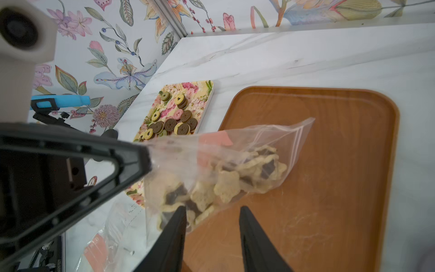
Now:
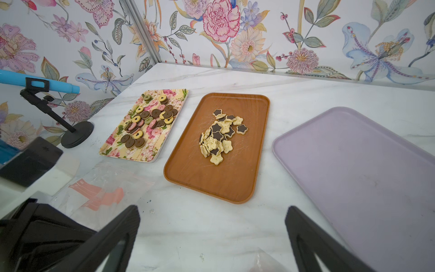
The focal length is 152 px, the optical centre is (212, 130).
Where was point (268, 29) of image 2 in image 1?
out of view
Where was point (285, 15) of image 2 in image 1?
out of view
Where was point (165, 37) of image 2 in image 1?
out of view
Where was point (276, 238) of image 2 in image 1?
out of view
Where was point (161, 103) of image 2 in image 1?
[178, 106]
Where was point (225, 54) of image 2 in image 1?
[276, 2]
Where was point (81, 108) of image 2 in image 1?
[109, 111]
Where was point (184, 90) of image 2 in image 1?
[208, 82]
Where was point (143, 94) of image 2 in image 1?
[160, 92]
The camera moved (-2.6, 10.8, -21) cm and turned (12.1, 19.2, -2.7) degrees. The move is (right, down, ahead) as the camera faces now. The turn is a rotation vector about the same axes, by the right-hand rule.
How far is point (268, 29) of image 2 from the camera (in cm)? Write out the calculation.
Match in image 1: out of view, so can't triangulate
Depth ≈ 48.4 cm
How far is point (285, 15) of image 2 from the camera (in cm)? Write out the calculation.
Match in image 1: out of view, so can't triangulate
Depth ≈ 44.1 cm
